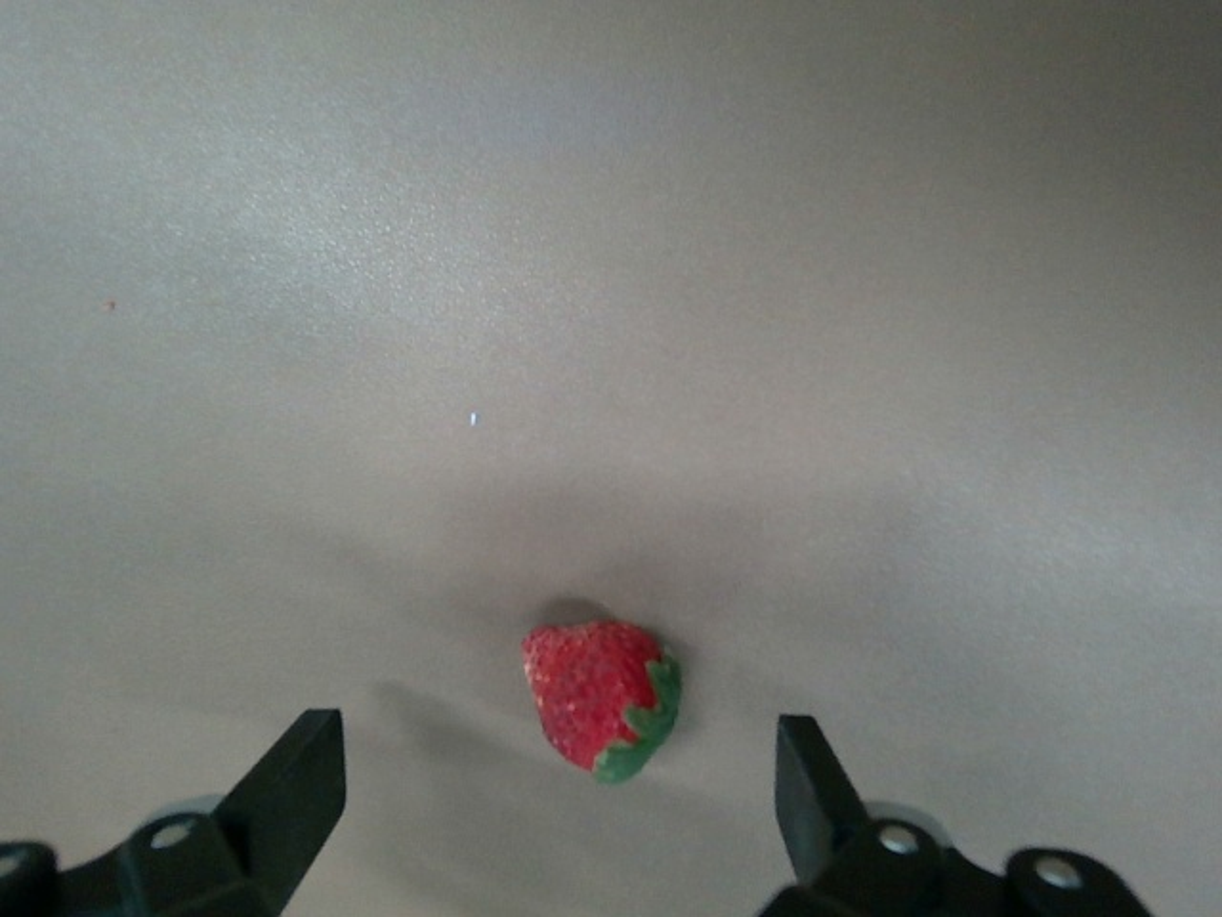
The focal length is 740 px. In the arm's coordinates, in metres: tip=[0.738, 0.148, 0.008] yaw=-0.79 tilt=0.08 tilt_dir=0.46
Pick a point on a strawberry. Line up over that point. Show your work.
Strawberry: at (604, 682)
Going straight down, the gripper lands at: (567, 730)
Error right in the picture ≈ 0.008 m
Error up in the picture ≈ 0.017 m
Picture right, in the arm's axes = (cos(yaw), sin(yaw)) = (cos(-0.79), sin(-0.79)) = (0.704, -0.710)
Picture up, in the arm's axes = (-sin(yaw), cos(yaw)) = (0.710, 0.704)
Move = error right * picture right + error up * picture up = 0.008 * (0.704, -0.710) + 0.017 * (0.710, 0.704) = (0.018, 0.006) m
Goal = tip + move = (0.738, 0.148) + (0.018, 0.006) = (0.756, 0.154) m
Length of the move = sqrt(0.018^2 + 0.006^2) = 0.019 m
Lined up already (within 0.02 m)? 0.019 < 0.02, so yes
